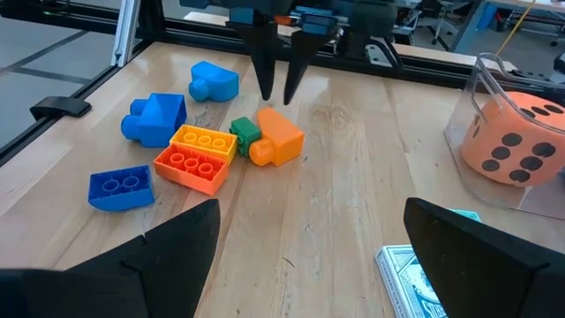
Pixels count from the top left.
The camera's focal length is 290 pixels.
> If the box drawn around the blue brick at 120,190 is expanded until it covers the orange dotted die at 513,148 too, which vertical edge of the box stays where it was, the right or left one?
left
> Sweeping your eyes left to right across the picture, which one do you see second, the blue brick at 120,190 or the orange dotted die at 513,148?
the orange dotted die
